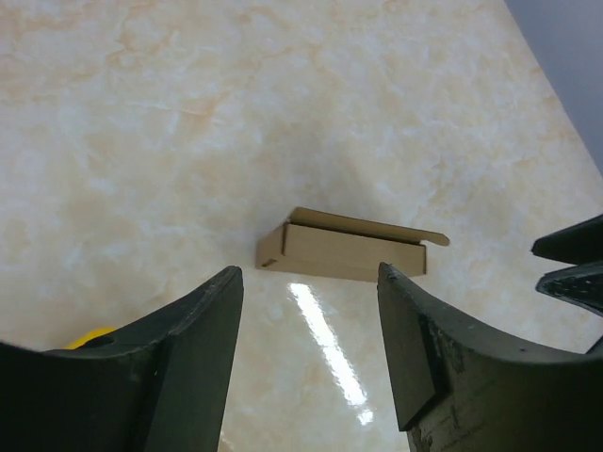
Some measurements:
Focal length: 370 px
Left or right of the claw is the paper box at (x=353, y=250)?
Right
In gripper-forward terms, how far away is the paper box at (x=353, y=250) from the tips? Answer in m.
Approx. 0.094 m
